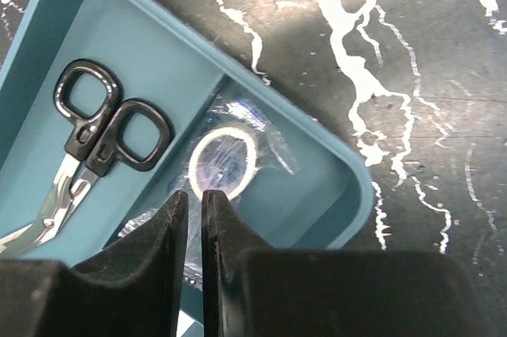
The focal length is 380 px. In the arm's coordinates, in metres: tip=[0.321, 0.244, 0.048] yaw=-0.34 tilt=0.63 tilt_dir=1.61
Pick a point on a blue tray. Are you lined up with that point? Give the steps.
Blue tray: at (85, 12)
Where the gripper would land, going straight down: (208, 179)
Offset right in the picture: about -0.060 m
Offset up in the picture: about 0.071 m
Picture right, in the arm's axes = (cos(yaw), sin(yaw)) = (cos(-0.34), sin(-0.34)) = (0.943, -0.333)
Picture up, in the arm's axes = (-sin(yaw), cos(yaw)) = (0.333, 0.943)
Move = offset right * picture right + offset up * picture up = -0.060 * (0.943, -0.333) + 0.071 * (0.333, 0.943) = (-0.033, 0.087) m
New position = tip + move = (0.321, 0.244) + (-0.033, 0.087) = (0.288, 0.331) m
Length of the move = sqrt((-0.033)^2 + 0.087^2) = 0.093 m
Lined up (within 0.02 m)? 0.093 >= 0.02, so no
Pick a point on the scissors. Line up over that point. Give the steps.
Scissors: at (94, 144)
Where the gripper would land, going straight down: (208, 179)
Offset right in the picture: about -0.061 m
Offset up in the picture: about 0.009 m
Picture right, in the arm's axes = (cos(yaw), sin(yaw)) = (cos(-0.34), sin(-0.34)) = (0.943, -0.333)
Picture up, in the arm's axes = (-sin(yaw), cos(yaw)) = (0.333, 0.943)
Move = offset right * picture right + offset up * picture up = -0.061 * (0.943, -0.333) + 0.009 * (0.333, 0.943) = (-0.055, 0.029) m
New position = tip + move = (0.321, 0.244) + (-0.055, 0.029) = (0.266, 0.273) m
Length of the move = sqrt((-0.055)^2 + 0.029^2) = 0.062 m
Lined up before moving (within 0.02 m)? 0.062 >= 0.02, so no
